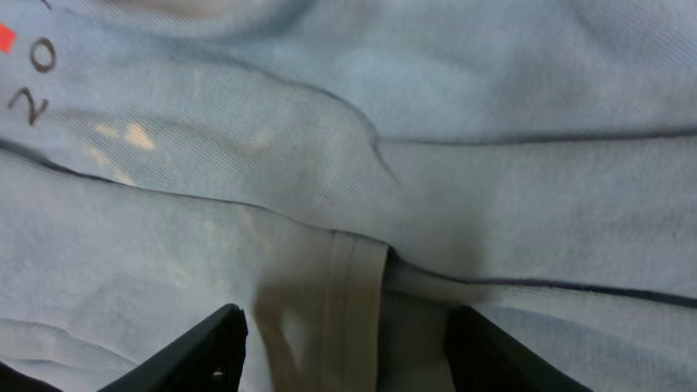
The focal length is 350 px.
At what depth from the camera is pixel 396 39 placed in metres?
0.094

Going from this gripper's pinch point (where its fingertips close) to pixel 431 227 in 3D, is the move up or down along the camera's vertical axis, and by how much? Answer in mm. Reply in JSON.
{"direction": "up", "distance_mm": 26}

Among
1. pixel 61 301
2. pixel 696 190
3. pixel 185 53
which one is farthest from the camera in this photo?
pixel 61 301

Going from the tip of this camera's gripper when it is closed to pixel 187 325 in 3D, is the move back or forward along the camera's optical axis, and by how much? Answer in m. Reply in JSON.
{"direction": "forward", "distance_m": 0.020}

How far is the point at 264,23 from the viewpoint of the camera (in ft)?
0.308

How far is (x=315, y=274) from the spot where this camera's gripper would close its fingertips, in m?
0.015

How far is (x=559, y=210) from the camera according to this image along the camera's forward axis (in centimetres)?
8.9

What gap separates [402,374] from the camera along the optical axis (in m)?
0.100

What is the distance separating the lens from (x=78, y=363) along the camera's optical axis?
12.9cm

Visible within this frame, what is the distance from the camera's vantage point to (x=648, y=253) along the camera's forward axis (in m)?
0.085

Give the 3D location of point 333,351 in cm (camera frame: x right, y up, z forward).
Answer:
(-0.3, -4.4, 9.9)

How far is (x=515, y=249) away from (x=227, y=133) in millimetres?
86

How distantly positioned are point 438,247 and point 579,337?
4.3 cm

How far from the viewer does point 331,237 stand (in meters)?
0.098

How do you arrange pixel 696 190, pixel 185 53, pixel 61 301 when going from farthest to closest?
pixel 61 301
pixel 185 53
pixel 696 190

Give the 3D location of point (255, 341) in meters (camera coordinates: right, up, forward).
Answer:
(-0.027, -0.044, 0.105)

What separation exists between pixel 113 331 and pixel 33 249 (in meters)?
0.040

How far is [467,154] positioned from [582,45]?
37 millimetres

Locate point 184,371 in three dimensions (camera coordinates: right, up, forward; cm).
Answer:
(-2.8, -3.1, 6.2)

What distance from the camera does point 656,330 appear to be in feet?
0.284

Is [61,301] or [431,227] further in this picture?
[61,301]

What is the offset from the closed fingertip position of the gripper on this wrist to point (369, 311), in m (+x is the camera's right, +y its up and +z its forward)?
(0.007, 0.003, 0.001)

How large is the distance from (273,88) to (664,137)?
100 millimetres

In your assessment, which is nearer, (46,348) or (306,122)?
(306,122)

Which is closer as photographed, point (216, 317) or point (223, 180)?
point (216, 317)

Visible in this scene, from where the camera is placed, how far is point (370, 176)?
0.096 metres

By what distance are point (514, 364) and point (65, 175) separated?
5.22 inches
